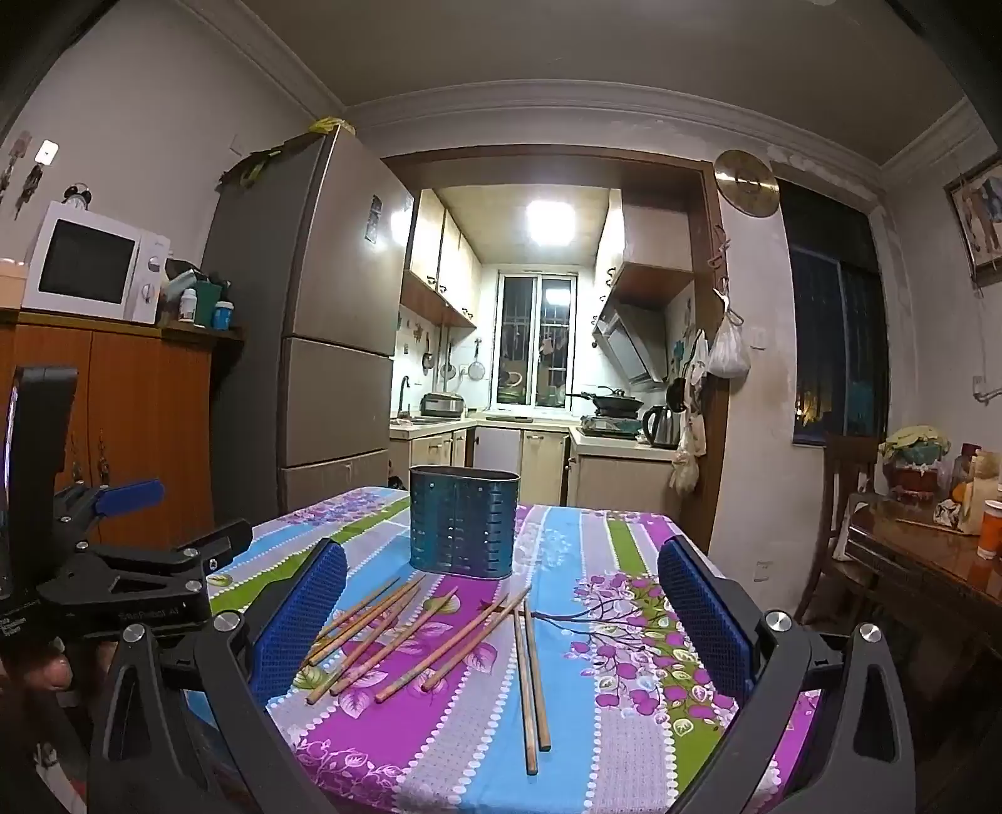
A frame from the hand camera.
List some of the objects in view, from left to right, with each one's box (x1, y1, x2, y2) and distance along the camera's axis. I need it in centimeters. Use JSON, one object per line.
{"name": "gray refrigerator", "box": [202, 128, 411, 524], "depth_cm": 88.4}
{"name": "wooden chopstick", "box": [513, 614, 538, 776], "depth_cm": 21.1}
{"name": "brown wooden cabinet", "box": [519, 430, 567, 505], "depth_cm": 316.9}
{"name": "wooden chopstick", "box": [522, 597, 552, 751], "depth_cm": 20.3}
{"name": "black frying pan", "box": [568, 388, 643, 418], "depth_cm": 228.0}
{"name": "range hood", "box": [593, 302, 668, 387], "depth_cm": 222.1}
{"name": "electric kettle", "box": [642, 405, 683, 449], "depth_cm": 178.9}
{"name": "white plastic bag", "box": [669, 450, 699, 496], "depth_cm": 144.9}
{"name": "white plastic bag", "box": [707, 309, 751, 379], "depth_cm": 127.5}

